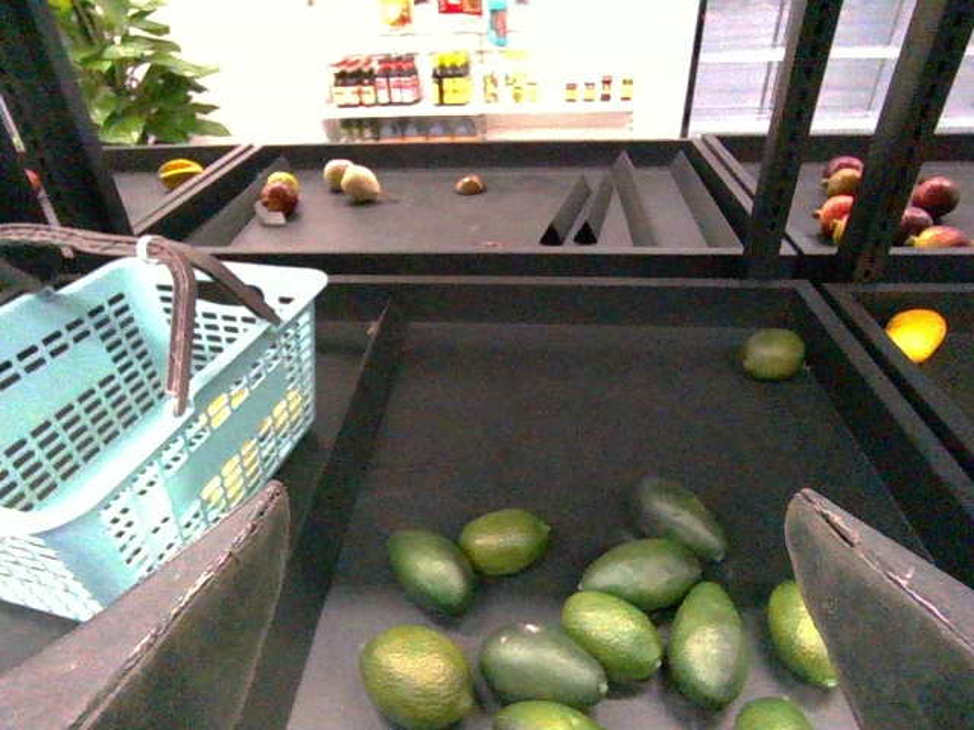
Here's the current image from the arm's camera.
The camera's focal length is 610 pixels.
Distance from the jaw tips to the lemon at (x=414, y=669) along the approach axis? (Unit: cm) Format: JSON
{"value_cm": 19.1}
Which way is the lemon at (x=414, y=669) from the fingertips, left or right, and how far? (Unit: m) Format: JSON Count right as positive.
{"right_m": -0.061}
